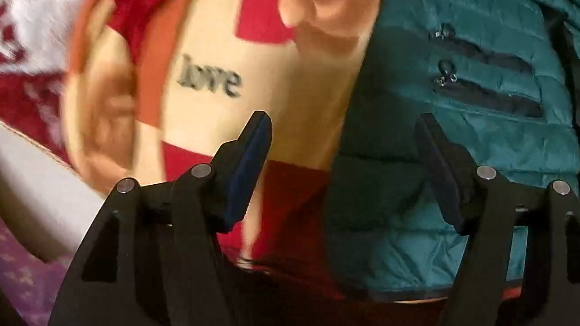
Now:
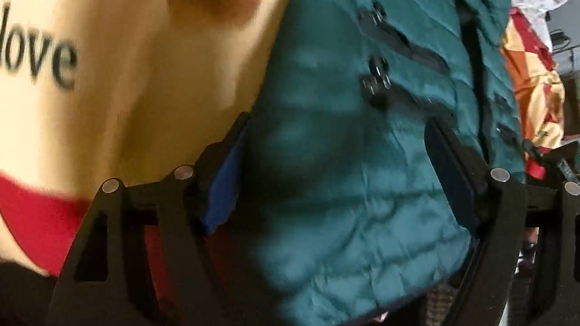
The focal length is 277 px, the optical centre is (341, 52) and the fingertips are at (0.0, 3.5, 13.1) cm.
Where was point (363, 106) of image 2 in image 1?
[433, 97]
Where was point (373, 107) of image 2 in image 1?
[443, 98]
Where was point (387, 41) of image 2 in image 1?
[456, 50]
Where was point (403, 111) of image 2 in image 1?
[474, 101]
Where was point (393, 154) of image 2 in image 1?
[464, 134]
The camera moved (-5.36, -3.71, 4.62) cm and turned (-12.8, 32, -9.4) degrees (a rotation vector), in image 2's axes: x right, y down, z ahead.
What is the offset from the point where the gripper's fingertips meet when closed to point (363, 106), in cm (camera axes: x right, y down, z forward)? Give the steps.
Same point in image 1: (433, 97)
Lens distortion: small
With the camera's turn undone = (433, 97) rotated by (12.8, -32, 9.4) degrees = (271, 34)
Parallax in x = 271 - 363 = -92 px
Pixels from centre = 271 - 341 = -70 px
Depth = (focal length * move right - pixels from centre * move ahead) / parallax = (277 * (-5.36) - (-70) * 4.62) / (-92) = (-1484.72 - (-323.4)) / (-92) = -1161.32 / (-92) = 12.6 cm
Right of the camera = (x - centre x) * depth / focal length = (363 - 341) * 12.6 / 277 = 1.0 cm
Down from the camera = (y - centre y) * depth / focal length = (106 - 52) * 12.6 / 277 = 2.5 cm
From the fingertips = (right, down, depth) - fingertips = (1.0, 2.5, 12.6) - (0.0, 3.5, 13.1) = (1.0, -1.0, -0.5) cm
Would the fingertips close on that exact spot? maybe
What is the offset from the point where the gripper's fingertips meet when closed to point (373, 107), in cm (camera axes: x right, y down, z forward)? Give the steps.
Same point in image 1: (443, 98)
Lens distortion: small
With the camera's turn undone = (443, 98) rotated by (12.8, -32, 9.4) degrees = (280, 36)
Parallax in x = 280 - 373 = -93 px
Pixels from centre = 280 - 341 = -61 px
Depth = (focal length * move right - pixels from centre * move ahead) / parallax = (277 * (-5.36) - (-61) * 4.62) / (-93) = (-1484.72 - (-281.82)) / (-93) = -1202.9 / (-93) = 12.9 cm
Right of the camera = (x - centre x) * depth / focal length = (373 - 341) * 12.9 / 277 = 1.5 cm
Down from the camera = (y - centre y) * depth / focal length = (107 - 52) * 12.9 / 277 = 2.6 cm
From the fingertips = (right, down, depth) - fingertips = (1.5, 2.6, 12.9) - (0.0, 3.5, 13.1) = (1.5, -0.9, -0.2) cm
Would the fingertips close on that exact spot? yes
